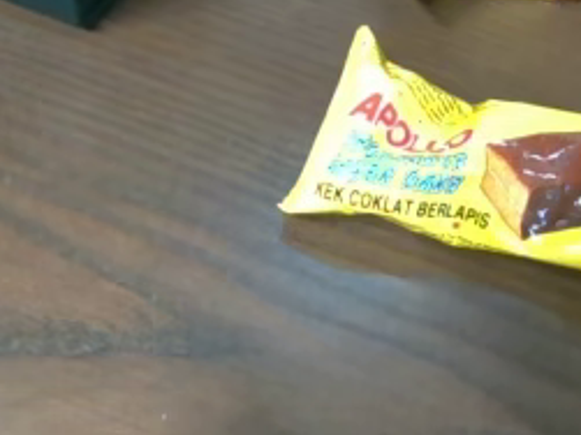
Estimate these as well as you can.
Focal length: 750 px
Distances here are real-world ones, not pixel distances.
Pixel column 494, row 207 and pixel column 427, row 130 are 0.026 m apart.
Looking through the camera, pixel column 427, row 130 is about 0.194 m away.
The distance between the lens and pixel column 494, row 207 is 0.194 m.
